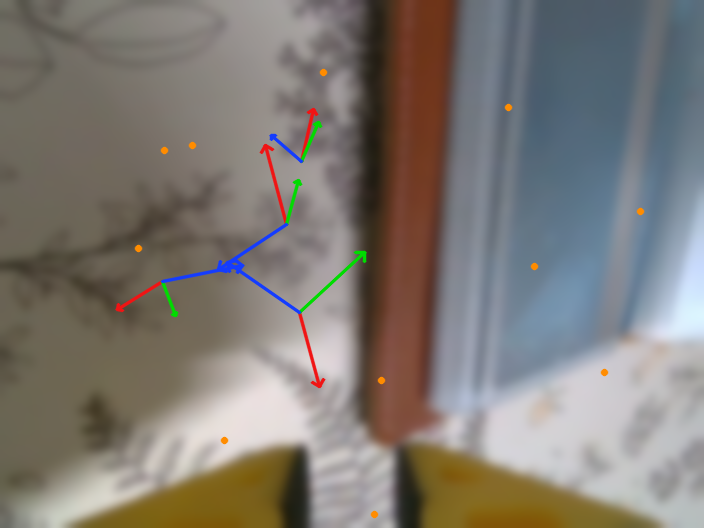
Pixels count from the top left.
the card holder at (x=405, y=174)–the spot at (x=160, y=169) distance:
41 millimeters
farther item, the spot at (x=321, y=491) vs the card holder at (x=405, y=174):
The spot at (x=321, y=491)
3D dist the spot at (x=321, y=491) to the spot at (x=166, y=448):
40 millimeters
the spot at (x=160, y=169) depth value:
89 millimeters
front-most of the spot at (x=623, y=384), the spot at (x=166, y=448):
The spot at (x=166, y=448)
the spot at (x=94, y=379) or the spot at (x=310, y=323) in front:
The spot at (x=94, y=379)
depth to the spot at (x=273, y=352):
111 millimeters
